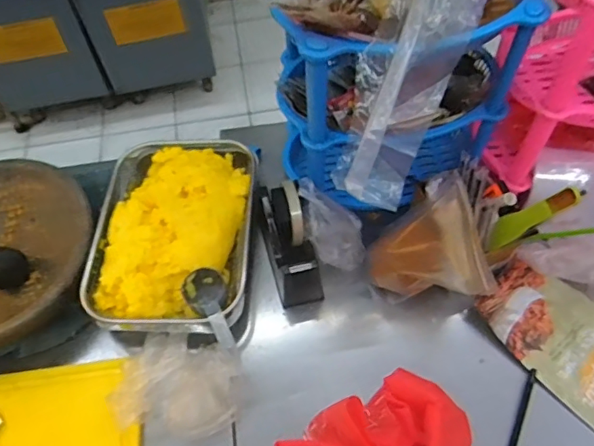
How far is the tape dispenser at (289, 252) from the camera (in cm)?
68.8
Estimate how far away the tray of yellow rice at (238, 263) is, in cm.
72.8
